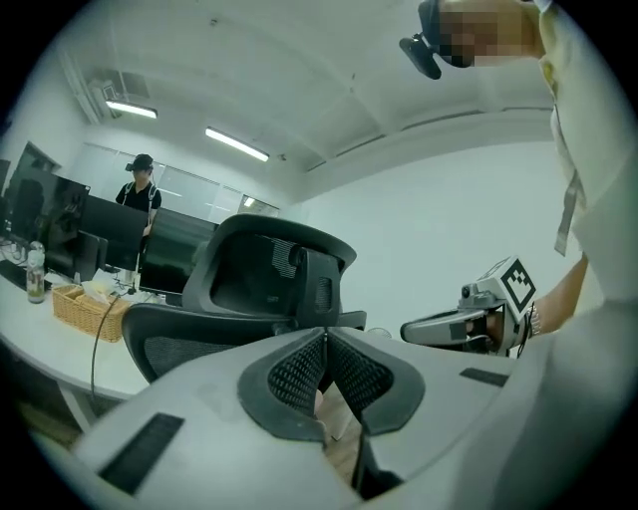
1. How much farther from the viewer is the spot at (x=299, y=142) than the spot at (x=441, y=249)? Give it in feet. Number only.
5.4
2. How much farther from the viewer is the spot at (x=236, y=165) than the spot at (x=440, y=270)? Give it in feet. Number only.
4.8
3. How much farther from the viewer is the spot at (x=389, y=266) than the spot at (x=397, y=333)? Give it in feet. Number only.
0.8
